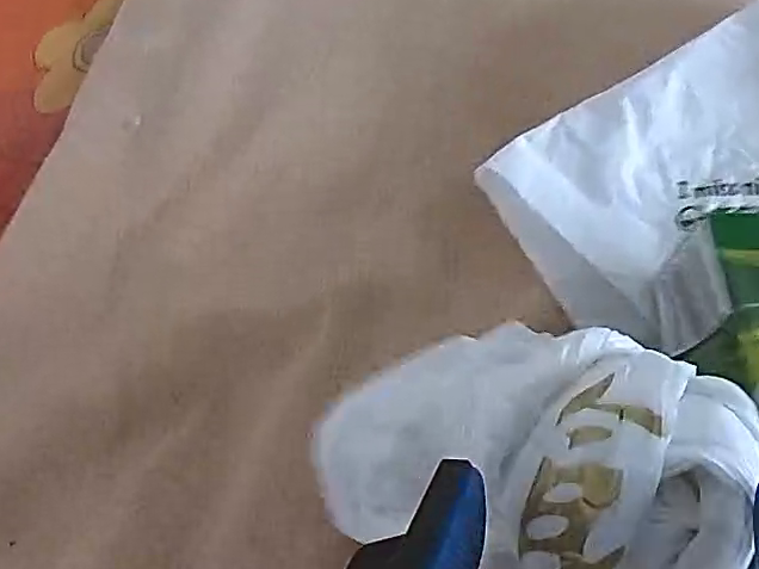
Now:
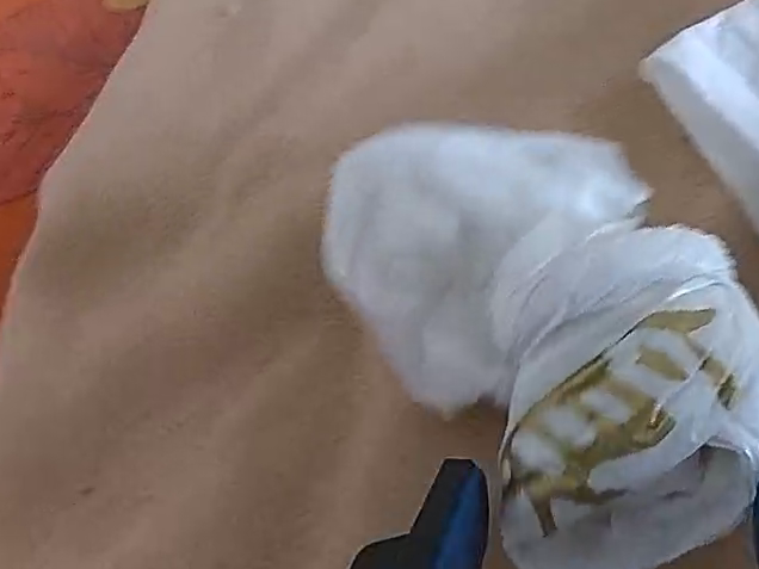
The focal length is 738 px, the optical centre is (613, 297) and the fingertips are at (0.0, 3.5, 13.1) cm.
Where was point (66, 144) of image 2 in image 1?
out of view
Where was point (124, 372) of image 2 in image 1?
[47, 443]
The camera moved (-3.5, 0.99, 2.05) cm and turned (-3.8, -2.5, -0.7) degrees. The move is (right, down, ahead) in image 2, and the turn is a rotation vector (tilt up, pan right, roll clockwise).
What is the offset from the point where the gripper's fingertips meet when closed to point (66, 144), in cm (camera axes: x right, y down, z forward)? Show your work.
Match in image 1: out of view, so can't triangulate
Depth by eye ≈ 17.0 cm
Right of the camera ≈ -16.2 cm
Down from the camera ≈ -4.5 cm
Offset = (right, down, depth) − fingertips = (-16.2, -4.5, 17.0) − (0.0, 3.5, 13.1) = (-16.2, -8.0, 3.9) cm
Between the fingers? no
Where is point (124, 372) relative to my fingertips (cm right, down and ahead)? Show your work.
Match in image 1: (47, 443)
Lens distortion: too large to triangulate
Depth by eye ≈ 13.6 cm
Right of the camera ≈ -10.8 cm
Down from the camera ≈ 1.7 cm
Offset = (right, down, depth) − fingertips = (-10.8, 1.7, 13.6) − (0.0, 3.5, 13.1) = (-10.8, -1.8, 0.5) cm
Between the fingers? no
